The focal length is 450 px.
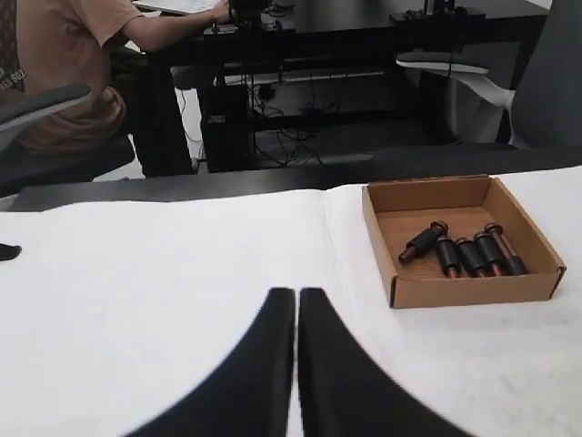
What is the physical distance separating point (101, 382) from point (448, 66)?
1.154 m

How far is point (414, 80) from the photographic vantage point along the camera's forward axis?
2.541 meters

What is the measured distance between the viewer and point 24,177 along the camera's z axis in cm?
127.0

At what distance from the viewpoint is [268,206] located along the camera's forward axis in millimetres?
557

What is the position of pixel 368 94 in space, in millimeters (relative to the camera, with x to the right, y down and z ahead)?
(437, -595, 2554)

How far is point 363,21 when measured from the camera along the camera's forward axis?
1.325 meters

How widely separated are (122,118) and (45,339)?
3.782ft

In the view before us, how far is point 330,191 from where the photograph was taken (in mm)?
577

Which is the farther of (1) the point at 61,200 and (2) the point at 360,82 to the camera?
(2) the point at 360,82

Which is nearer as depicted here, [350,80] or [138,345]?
[138,345]

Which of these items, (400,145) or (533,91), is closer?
(533,91)

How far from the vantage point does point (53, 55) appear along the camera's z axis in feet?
3.892

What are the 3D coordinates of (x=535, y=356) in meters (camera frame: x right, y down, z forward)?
(0.196, 0.127, 0.366)

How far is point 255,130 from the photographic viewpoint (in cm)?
224.2

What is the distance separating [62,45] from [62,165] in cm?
33.5

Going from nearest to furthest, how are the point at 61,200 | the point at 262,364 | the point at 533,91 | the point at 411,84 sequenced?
the point at 262,364 < the point at 61,200 < the point at 533,91 < the point at 411,84

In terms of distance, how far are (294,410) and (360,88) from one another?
246.3 cm

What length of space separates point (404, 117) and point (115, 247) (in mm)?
2023

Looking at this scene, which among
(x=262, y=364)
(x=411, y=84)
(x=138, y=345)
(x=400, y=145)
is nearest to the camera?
(x=262, y=364)

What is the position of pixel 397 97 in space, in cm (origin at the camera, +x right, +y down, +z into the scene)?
(58.3, -55.6, 247.7)

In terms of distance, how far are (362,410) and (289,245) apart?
0.429 metres

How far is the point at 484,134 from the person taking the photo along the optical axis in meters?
1.794

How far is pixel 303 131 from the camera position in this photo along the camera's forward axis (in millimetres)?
2308
